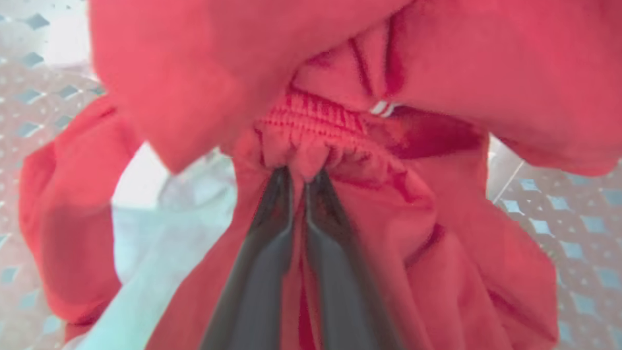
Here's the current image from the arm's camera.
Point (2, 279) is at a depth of 11.4 centimeters.
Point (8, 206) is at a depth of 12.2 centimeters.
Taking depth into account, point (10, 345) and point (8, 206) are 5.1 centimeters apart.
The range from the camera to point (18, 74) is 11.1 centimeters.
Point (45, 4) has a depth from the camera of 10.8 centimeters.
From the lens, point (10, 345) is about 10.7 centimeters away.
